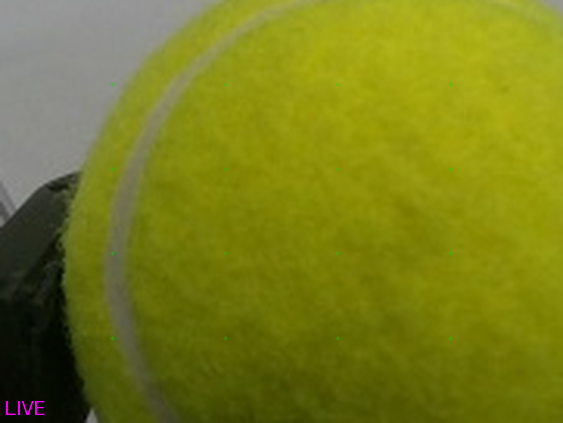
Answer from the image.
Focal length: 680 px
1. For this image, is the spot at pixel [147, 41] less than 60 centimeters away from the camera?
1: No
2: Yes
2
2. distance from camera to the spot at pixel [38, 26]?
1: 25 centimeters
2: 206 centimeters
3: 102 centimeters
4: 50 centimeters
1
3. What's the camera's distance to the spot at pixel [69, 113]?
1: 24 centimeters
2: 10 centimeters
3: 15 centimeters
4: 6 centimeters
1
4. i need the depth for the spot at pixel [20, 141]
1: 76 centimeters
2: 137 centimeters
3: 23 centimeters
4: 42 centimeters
3
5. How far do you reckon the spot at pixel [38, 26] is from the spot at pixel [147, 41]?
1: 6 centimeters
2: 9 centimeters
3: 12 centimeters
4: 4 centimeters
4
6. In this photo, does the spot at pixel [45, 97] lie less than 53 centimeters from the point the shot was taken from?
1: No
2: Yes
2
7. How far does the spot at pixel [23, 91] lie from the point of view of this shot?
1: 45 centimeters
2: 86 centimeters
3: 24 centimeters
3
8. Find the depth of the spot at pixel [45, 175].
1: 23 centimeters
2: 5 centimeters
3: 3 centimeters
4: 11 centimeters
1
